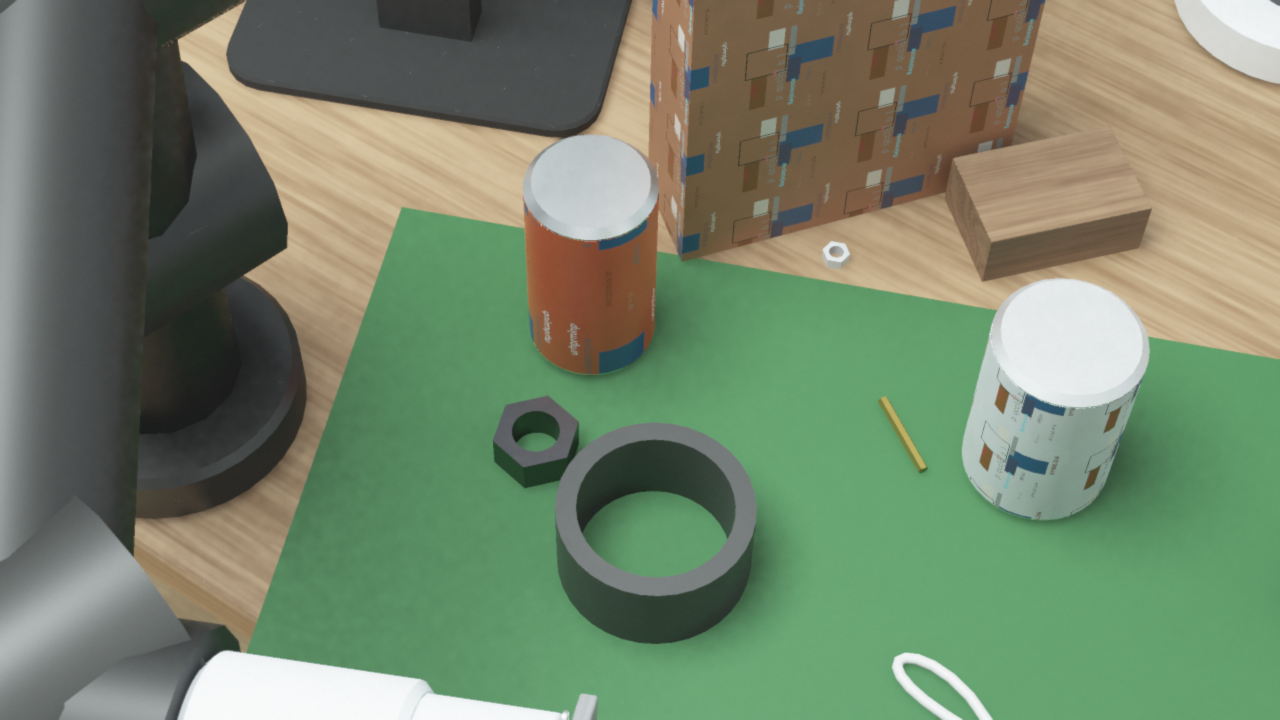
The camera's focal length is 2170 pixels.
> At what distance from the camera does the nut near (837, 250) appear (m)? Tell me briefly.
The nut near (837, 250) sits about 1.178 m away.
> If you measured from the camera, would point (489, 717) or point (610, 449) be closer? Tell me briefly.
Pretty sure it's point (489, 717).
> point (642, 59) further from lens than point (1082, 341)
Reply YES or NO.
YES
